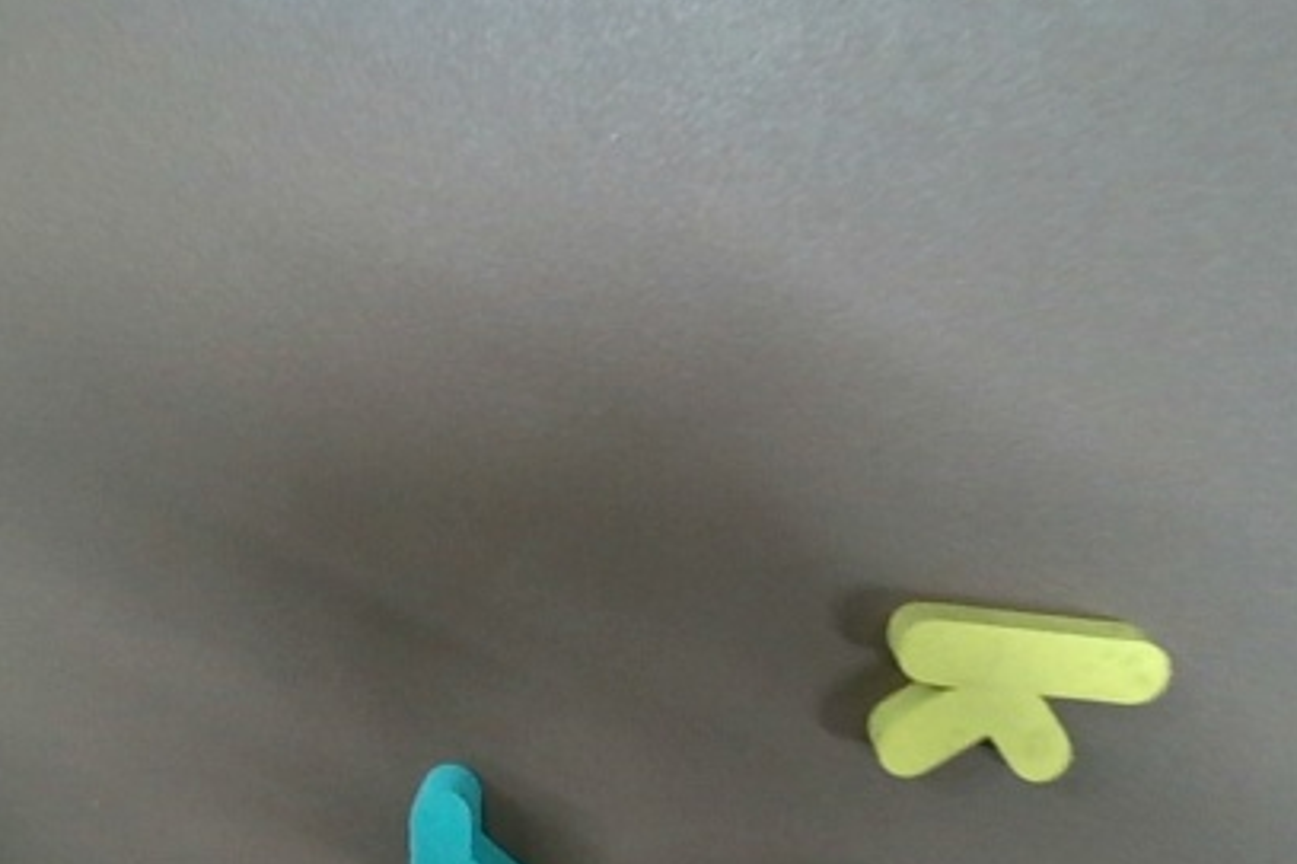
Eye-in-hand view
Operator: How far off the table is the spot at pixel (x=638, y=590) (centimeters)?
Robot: 0.0
